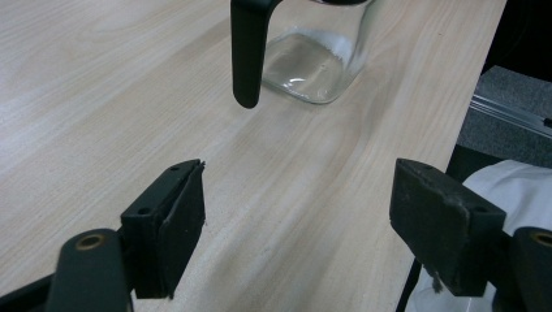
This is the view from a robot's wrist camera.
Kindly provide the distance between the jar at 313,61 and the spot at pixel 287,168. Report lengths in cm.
roughly 9.4 centimeters
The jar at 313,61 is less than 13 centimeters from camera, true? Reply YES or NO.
NO.
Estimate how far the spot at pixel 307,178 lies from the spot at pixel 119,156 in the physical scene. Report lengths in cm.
Close to 10.4 centimeters.
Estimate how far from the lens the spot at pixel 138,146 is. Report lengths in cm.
Looks like 15.9 centimeters.
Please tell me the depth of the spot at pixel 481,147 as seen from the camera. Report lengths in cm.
The spot at pixel 481,147 sits about 83.4 centimeters away.
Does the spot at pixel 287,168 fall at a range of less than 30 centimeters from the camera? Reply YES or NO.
YES.
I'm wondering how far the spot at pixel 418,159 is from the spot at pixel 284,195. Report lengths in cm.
About 8.3 centimeters, straight-line.
